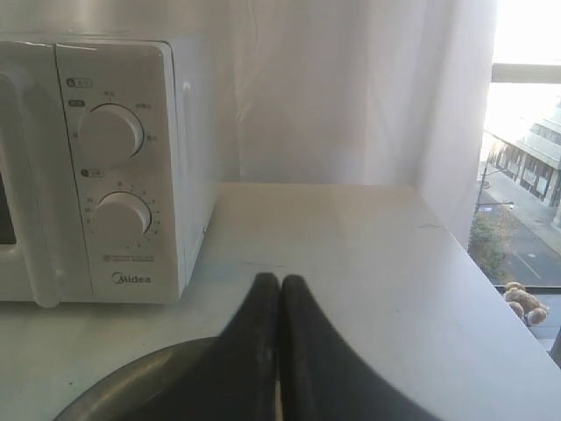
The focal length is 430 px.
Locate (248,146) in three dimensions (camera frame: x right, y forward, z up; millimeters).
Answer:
(-54, 754, 78)

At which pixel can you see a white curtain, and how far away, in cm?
[333,87], 71.1 cm

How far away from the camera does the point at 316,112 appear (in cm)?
72.8

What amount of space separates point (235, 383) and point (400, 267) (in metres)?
0.475

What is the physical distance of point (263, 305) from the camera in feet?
0.315

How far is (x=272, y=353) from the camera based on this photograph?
0.261 feet

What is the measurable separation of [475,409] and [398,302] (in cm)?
13.4

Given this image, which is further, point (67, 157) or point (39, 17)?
point (39, 17)

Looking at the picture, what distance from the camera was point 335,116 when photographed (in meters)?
0.731

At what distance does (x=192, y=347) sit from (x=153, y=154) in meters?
0.163

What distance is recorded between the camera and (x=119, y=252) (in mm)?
381

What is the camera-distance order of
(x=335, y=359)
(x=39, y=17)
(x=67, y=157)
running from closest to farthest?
1. (x=335, y=359)
2. (x=67, y=157)
3. (x=39, y=17)

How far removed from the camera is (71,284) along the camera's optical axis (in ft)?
1.288

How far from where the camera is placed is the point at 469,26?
2.214ft

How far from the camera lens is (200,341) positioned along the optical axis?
14.68 inches

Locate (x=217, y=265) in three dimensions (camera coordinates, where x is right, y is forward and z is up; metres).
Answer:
(-0.073, 0.516, -0.088)

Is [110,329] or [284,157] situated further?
[284,157]

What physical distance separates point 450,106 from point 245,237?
413 mm
